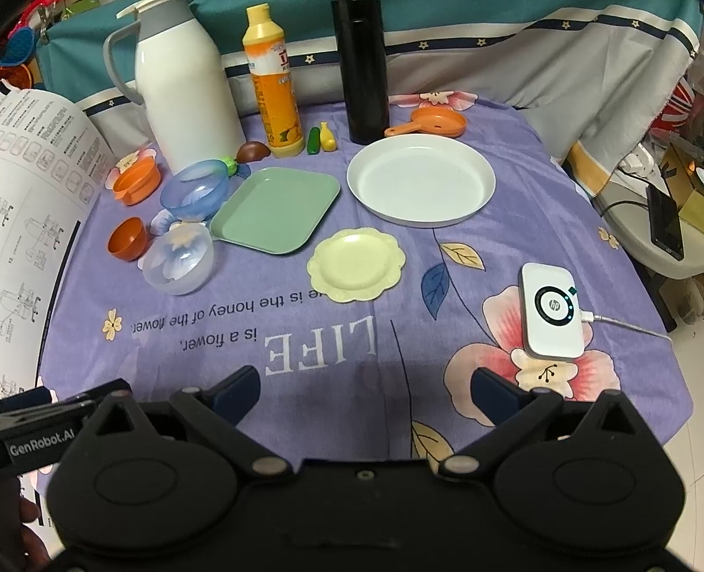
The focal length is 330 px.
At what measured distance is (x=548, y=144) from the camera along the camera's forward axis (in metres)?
0.528

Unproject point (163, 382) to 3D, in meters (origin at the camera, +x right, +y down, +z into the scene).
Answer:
(-0.201, 0.092, 0.272)

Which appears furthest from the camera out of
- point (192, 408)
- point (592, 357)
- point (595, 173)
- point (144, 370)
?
point (595, 173)

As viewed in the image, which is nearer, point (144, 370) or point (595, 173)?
point (144, 370)

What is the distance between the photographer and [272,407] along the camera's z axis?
0.844 ft

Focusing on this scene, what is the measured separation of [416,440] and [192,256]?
1.077 ft

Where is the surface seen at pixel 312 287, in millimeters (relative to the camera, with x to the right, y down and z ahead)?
(-52, -2, 323)

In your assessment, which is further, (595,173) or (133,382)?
(595,173)

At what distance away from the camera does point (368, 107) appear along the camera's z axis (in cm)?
41.7

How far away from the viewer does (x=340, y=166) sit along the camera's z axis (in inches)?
17.10

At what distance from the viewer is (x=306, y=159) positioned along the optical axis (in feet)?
1.479

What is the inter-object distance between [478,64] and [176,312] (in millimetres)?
591

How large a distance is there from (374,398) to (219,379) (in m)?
0.142

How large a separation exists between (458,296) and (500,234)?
103mm

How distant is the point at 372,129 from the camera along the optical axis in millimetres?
446

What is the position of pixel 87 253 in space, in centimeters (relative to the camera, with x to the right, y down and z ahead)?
(-45.1, -6.1, 38.7)

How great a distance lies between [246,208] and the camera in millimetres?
401

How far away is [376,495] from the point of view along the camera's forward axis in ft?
0.159

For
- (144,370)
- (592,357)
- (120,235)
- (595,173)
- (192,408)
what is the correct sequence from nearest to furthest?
(192,408) → (592,357) → (144,370) → (120,235) → (595,173)

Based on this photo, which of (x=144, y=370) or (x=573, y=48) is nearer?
(x=144, y=370)

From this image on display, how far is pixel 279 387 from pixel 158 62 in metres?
0.447

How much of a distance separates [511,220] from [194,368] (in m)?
0.383

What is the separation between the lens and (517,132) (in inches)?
18.72
